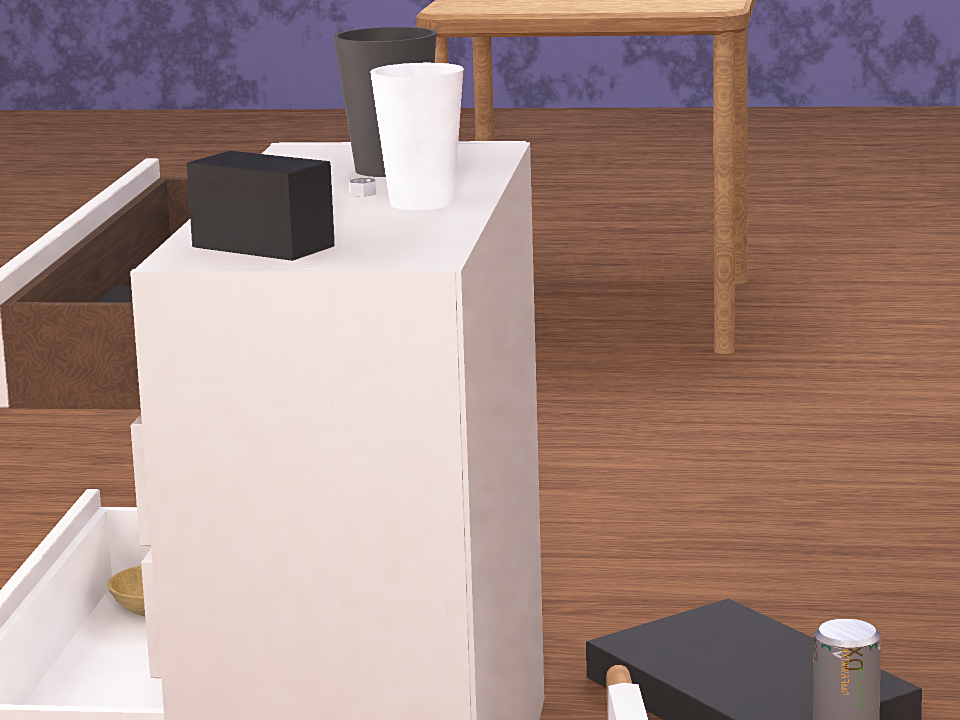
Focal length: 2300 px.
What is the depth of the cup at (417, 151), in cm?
178.0
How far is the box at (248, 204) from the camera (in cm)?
158.1
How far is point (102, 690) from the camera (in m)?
1.83
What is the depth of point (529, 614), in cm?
192.3
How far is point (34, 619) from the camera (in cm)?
183.6
